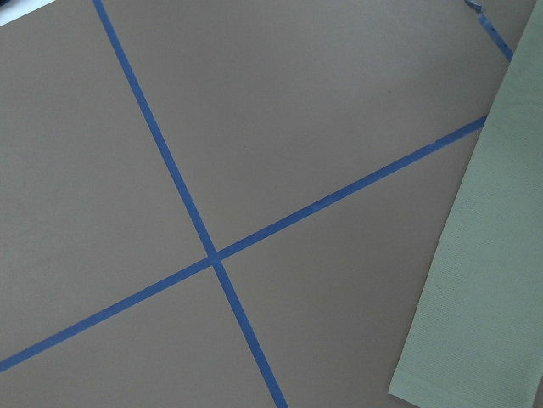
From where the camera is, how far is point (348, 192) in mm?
423

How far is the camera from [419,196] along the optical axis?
0.417m

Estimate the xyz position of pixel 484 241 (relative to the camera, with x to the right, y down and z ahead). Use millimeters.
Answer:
(215, 36, 400)

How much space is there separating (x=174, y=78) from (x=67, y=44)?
0.150 meters

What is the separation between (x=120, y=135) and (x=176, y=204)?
11.0cm

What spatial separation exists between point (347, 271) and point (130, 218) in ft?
0.788

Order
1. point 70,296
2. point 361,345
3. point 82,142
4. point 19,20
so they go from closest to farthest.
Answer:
point 361,345 → point 70,296 → point 82,142 → point 19,20

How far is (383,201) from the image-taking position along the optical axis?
0.418 meters

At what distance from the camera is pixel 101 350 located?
40.1 centimetres

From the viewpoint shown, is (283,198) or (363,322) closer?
(363,322)

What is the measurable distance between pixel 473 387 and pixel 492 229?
15.4 centimetres

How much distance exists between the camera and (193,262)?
1.366 feet

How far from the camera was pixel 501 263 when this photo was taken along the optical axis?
0.394m

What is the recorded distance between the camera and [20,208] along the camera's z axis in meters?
0.444

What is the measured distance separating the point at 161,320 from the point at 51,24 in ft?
1.315

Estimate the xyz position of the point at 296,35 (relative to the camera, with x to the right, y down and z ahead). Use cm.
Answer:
(3.0, -20.5, 47.4)

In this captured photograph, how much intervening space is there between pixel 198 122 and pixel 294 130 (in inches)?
4.37

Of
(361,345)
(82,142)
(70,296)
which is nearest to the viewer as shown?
(361,345)

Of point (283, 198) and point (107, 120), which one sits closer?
point (283, 198)

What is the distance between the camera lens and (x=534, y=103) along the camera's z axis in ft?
1.419

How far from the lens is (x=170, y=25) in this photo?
1.605 feet

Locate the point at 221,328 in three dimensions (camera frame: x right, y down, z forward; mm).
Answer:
(-51, 123, 398)

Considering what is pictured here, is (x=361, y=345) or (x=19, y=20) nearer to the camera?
(x=361, y=345)
